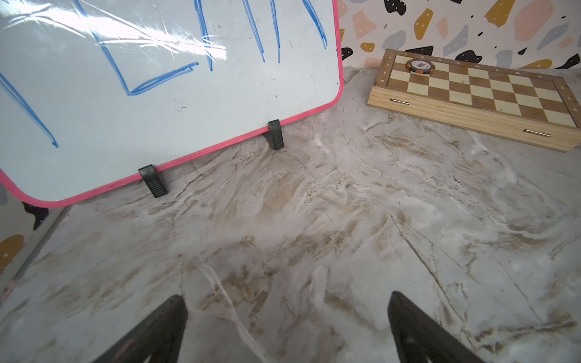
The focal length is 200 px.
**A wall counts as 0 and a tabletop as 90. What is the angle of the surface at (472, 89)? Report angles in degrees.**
90

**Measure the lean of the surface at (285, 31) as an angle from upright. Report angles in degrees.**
28

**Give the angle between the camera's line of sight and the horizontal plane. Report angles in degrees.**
51

